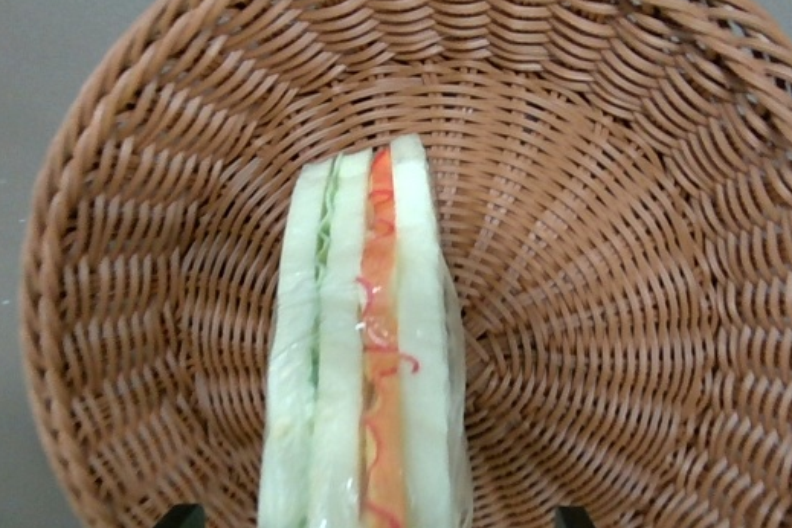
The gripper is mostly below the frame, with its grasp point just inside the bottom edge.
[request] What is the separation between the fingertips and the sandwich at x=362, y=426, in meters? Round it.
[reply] 0.03 m
